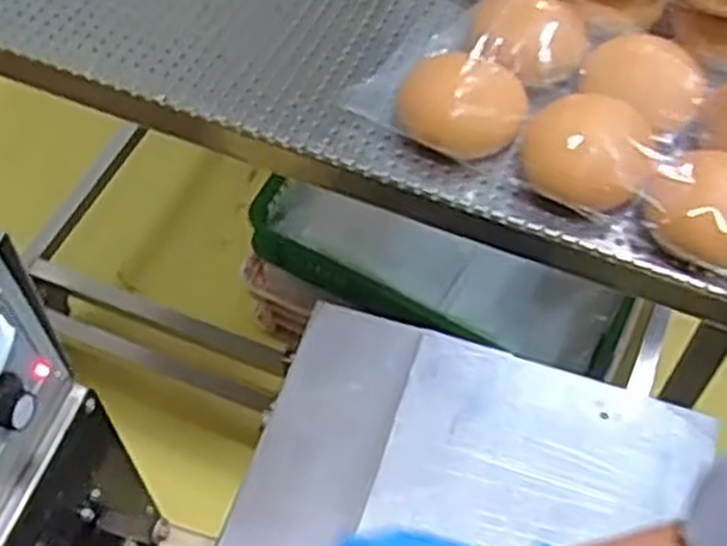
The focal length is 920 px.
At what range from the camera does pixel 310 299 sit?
60.47 inches

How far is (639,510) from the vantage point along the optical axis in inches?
24.65

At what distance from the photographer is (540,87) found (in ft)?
2.48

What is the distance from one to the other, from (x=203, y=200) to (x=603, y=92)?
114.0cm

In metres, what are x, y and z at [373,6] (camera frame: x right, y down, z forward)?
(0.010, -0.252, 0.888)

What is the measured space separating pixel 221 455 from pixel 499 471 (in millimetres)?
928

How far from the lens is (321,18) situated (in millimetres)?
910

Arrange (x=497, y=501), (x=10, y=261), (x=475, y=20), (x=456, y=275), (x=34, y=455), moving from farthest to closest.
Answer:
(x=456, y=275), (x=475, y=20), (x=497, y=501), (x=34, y=455), (x=10, y=261)

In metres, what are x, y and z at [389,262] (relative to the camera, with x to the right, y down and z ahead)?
(0.043, -0.016, 1.483)

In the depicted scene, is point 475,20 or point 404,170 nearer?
point 404,170

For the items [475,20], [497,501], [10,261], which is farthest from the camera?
[475,20]

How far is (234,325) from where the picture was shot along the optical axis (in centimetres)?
188.7

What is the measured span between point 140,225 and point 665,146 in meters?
1.28

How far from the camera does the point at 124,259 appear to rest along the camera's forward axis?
182.4 centimetres

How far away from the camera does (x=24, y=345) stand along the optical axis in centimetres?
45.9

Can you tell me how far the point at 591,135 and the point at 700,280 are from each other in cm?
13.5

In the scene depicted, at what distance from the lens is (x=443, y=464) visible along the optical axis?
64.2 centimetres

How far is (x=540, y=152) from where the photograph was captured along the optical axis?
0.70 metres

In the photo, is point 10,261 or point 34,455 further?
point 34,455

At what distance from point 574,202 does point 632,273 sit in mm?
68

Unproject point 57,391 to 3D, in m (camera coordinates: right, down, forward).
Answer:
(-0.170, 0.066, 0.519)

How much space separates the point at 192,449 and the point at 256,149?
0.81 m

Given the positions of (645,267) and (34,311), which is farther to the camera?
(645,267)
